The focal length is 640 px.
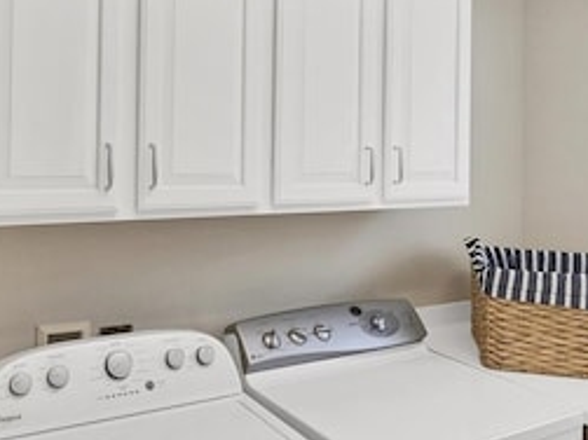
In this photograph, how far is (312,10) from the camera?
1.83 metres

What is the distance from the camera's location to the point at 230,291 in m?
2.17

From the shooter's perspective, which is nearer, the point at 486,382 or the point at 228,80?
the point at 228,80

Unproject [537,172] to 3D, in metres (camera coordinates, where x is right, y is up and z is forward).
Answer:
(1.02, 0.23, 2.89)

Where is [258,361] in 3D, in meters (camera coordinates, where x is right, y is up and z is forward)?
(-0.12, -0.42, 2.03)

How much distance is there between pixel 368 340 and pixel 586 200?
43.7 inches

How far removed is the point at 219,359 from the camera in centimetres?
188

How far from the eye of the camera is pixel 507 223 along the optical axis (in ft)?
9.71

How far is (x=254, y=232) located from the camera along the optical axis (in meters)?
2.19

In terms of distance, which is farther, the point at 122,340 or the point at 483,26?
the point at 483,26

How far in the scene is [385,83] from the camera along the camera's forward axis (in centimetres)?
202

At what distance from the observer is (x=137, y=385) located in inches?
68.0

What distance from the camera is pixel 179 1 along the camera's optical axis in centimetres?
158

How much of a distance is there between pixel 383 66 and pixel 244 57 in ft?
1.67

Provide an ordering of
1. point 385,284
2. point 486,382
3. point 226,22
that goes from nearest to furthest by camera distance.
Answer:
point 226,22
point 486,382
point 385,284

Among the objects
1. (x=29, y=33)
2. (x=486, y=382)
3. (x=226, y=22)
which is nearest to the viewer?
(x=29, y=33)

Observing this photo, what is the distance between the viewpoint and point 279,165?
1.81 m

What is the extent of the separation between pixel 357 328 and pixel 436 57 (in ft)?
3.13

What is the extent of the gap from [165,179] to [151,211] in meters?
0.09

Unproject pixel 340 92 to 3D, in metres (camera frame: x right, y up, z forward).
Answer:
(0.13, 0.39, 1.92)

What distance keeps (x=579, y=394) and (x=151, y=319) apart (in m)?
1.29

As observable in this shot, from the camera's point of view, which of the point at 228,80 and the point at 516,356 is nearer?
the point at 228,80

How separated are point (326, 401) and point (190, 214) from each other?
0.67m
